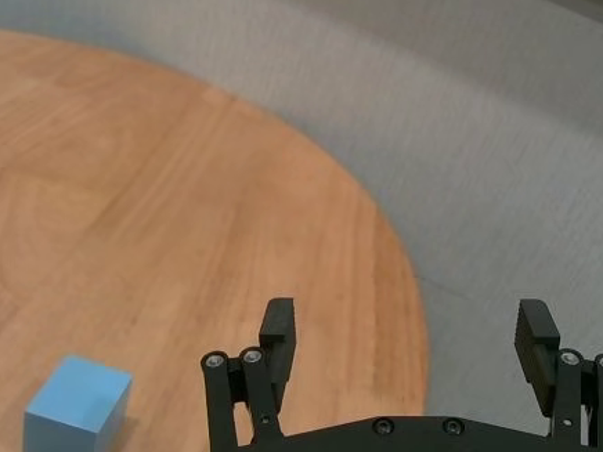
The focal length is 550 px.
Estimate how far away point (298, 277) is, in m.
0.379
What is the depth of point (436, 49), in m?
0.519
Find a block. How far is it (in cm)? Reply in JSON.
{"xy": [73, 416], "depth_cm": 21.8}
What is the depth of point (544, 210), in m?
0.553
